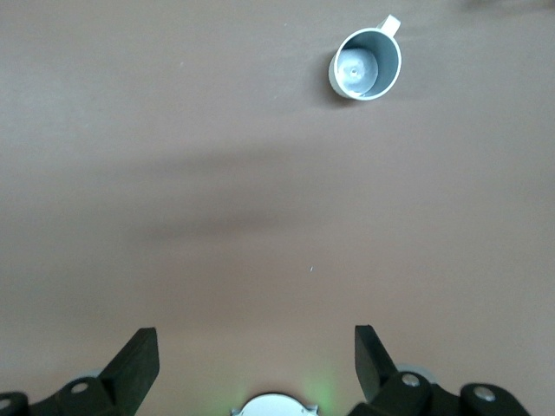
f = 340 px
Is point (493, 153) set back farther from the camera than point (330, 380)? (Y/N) N.
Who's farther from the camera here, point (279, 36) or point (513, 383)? Point (513, 383).
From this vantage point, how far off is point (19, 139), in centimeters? 54.9 centimeters.
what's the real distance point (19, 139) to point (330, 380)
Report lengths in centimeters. 71.7 centimeters.
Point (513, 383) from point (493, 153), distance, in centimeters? 47.3 centimeters.
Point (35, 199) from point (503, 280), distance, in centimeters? 84.4 centimeters.
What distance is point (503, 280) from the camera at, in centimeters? 60.4 centimeters.
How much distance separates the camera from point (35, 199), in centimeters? 57.9 centimeters.
